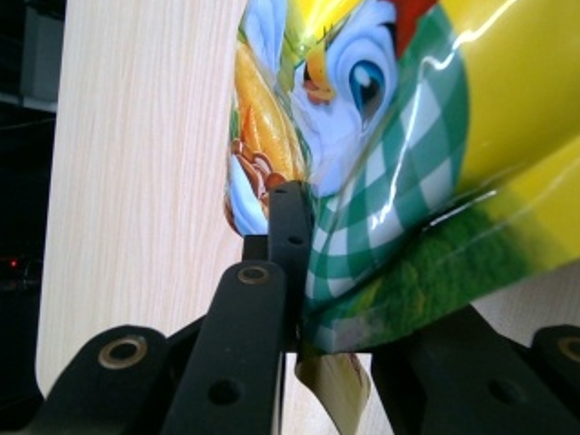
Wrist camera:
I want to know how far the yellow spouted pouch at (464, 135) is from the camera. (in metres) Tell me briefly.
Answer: Estimated at 0.047 m.
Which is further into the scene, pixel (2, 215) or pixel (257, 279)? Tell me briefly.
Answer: It would be pixel (2, 215).
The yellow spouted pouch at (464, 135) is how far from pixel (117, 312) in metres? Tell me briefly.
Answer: 0.357 m or so.
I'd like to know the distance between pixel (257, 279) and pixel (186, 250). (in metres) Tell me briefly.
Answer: That's roughly 0.206 m.
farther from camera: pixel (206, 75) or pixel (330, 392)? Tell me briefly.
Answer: Pixel (206, 75).
